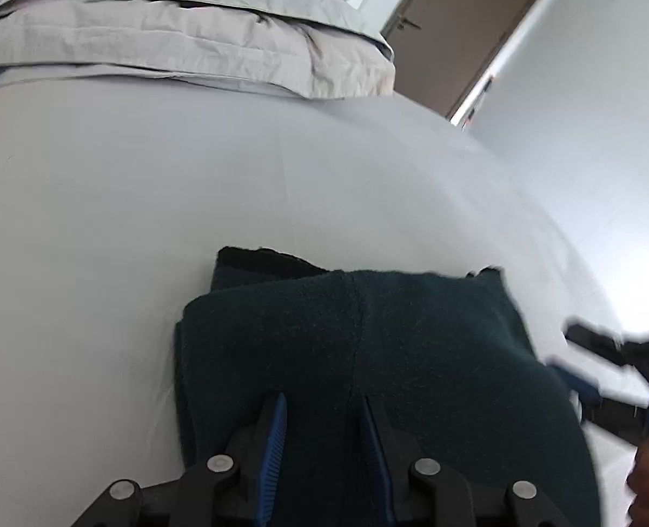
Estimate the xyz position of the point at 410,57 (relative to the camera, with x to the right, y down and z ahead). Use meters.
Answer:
(0.631, -1.571, 2.094)

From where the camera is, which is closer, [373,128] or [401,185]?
[401,185]

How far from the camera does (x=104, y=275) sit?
145mm

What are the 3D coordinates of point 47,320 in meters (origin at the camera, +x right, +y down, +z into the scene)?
(-0.129, 0.021, 0.114)

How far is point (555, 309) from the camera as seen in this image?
1.268 ft

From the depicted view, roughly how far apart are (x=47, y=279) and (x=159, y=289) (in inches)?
2.53

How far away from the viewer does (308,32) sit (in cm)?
42.3

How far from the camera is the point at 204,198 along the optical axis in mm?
222

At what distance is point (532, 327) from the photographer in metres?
0.313

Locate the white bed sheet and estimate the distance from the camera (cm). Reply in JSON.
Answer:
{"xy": [74, 239], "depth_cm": 15.1}

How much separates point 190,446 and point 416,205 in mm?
338

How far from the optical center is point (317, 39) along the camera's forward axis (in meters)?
0.426

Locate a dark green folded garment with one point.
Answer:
[372,342]

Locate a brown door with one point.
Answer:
(470, 12)

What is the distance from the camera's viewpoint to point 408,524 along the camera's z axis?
0.187ft

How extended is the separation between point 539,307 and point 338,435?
36.7cm

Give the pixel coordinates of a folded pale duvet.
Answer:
(182, 34)

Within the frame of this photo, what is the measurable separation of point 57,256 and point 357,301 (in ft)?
0.535

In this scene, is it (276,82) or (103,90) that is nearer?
(103,90)

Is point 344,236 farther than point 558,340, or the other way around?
point 558,340

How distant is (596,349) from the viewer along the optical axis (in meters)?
0.252
